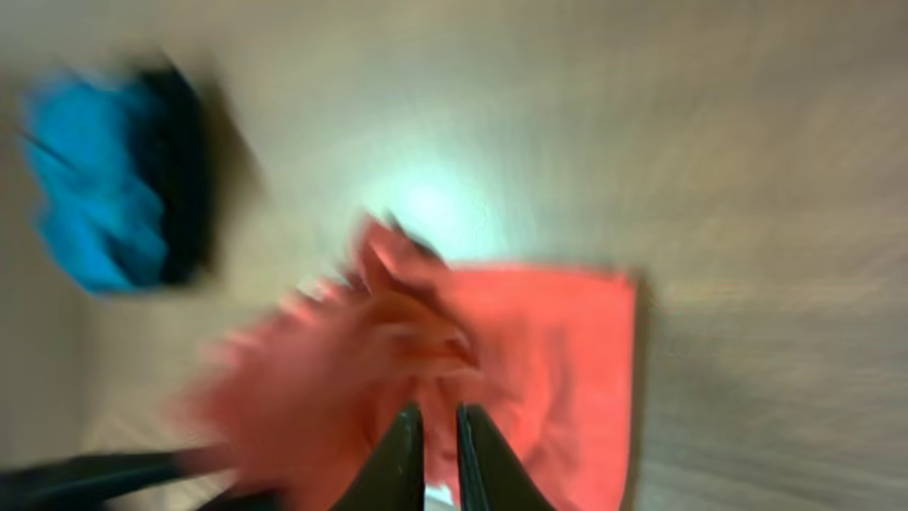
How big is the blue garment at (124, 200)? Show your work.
Actual size: about 22.1 cm
Edges: (104, 77), (140, 290)
Size in the image = sqrt((140 - 104)^2 + (290 - 77)^2) = 216 px
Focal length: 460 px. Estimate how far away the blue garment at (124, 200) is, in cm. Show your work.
Depth = focal length * actual size / size in the image = 460 * 22.1 / 216 = 47.1 cm
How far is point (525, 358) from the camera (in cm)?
27.9
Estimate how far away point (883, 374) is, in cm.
19.3
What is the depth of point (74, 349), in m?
0.797
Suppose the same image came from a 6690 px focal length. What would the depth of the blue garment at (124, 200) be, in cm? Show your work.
Depth = focal length * actual size / size in the image = 6690 * 22.1 / 216 = 684.5 cm
